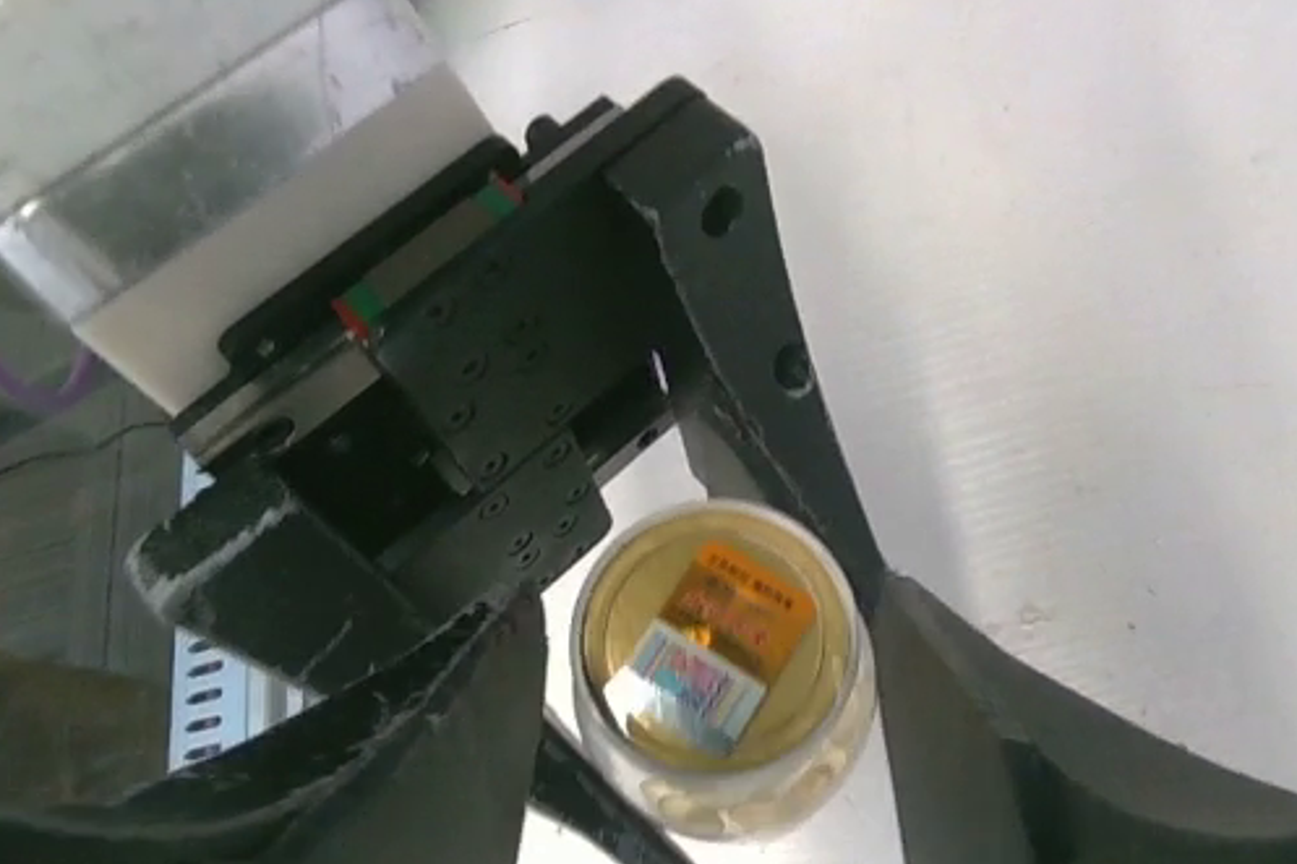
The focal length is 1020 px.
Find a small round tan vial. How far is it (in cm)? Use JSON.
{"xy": [721, 638], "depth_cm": 13.7}
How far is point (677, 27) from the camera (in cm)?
41.7
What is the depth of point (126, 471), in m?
1.57
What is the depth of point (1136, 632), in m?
0.29
